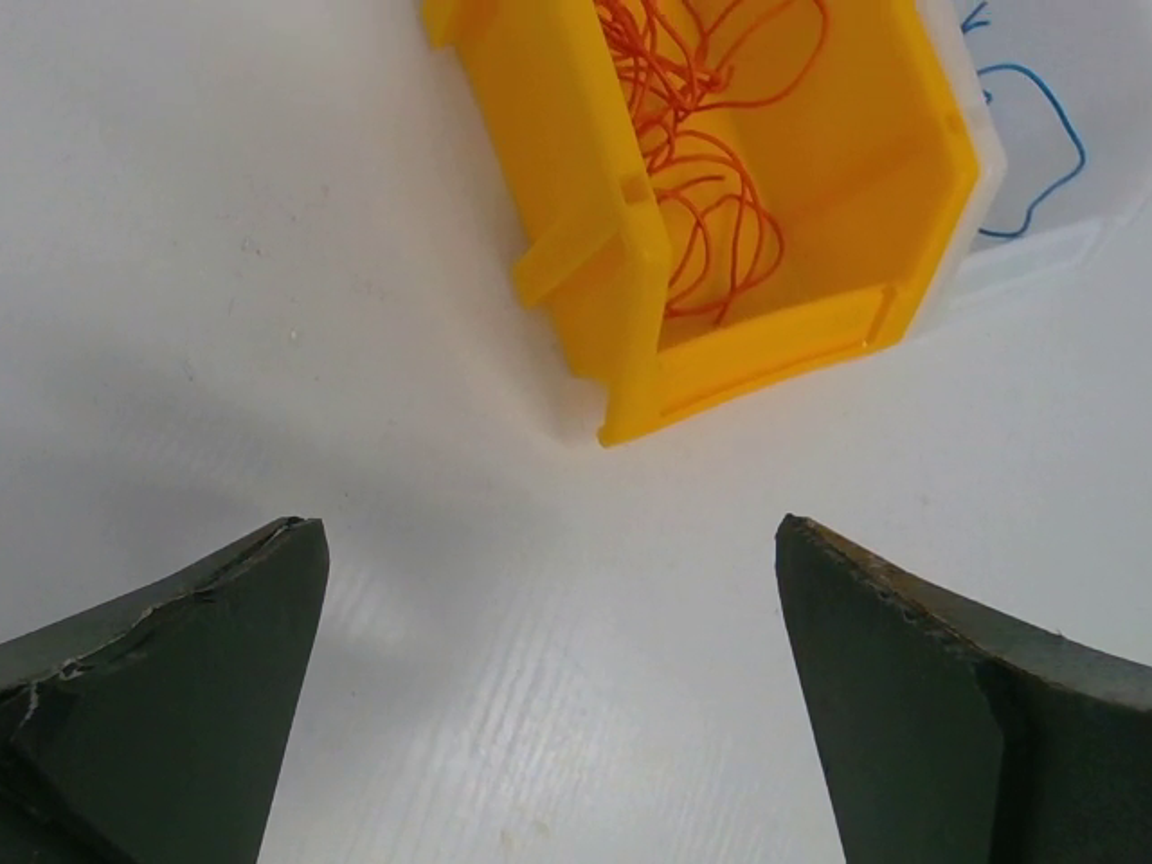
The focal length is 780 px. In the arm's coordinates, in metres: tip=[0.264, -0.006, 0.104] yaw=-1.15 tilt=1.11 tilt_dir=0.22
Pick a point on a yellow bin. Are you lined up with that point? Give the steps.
Yellow bin: pixel (855, 152)
Spot straight below the gripper: (436, 554)
Gap right in the image ≈ 0.123 m
Gap up in the image ≈ 0.130 m
Image right, in the arm's axes = (cos(yaw), sin(yaw)) = (cos(-1.15), sin(-1.15)) = (0.408, -0.913)
Image up, in the arm's axes = (-sin(yaw), cos(yaw)) = (0.913, 0.408)
Move = gap right × image right + gap up × image up = 0.123 × (0.408, -0.913) + 0.130 × (0.913, 0.408) = (0.169, -0.059) m
Target = tip + move = (0.264, -0.006) + (0.169, -0.059) = (0.433, -0.065) m
Distance to move = √(0.169² + (-0.059)²) = 0.179 m
Lined up (within 0.02 m)? 0.179 ≥ 0.02, so no
